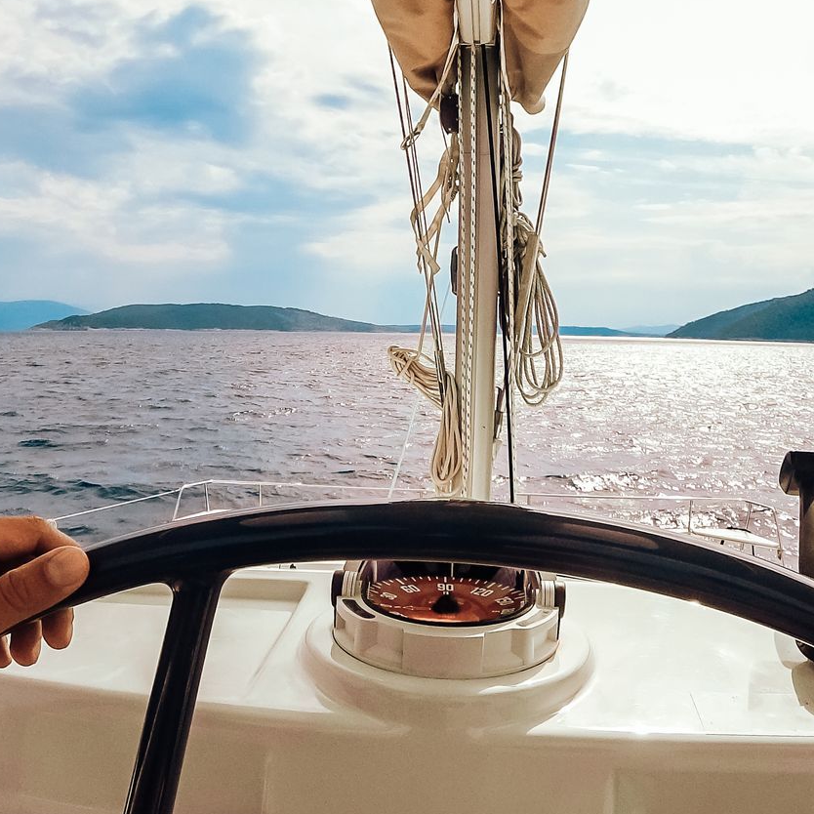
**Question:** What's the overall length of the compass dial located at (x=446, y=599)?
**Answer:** It measures roughly 130 mm.

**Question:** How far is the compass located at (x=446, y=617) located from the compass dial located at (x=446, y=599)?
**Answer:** roughly 30 mm

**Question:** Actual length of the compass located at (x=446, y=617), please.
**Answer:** About 167 mm, I think.

